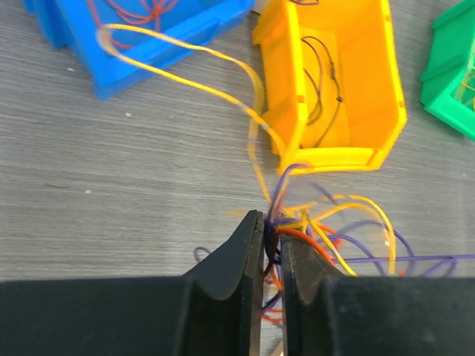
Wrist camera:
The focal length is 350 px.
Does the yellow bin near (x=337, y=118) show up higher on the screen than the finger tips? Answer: Yes
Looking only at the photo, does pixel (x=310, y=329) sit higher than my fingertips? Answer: No
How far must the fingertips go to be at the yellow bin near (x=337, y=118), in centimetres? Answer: 27.7 cm
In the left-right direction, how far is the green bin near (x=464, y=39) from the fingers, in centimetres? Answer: Right: 22.9 cm
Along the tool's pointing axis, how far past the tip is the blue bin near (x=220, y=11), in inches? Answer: 8.6 in
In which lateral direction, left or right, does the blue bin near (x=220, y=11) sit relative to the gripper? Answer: Left
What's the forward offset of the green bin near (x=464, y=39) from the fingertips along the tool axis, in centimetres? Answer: 32.1 cm
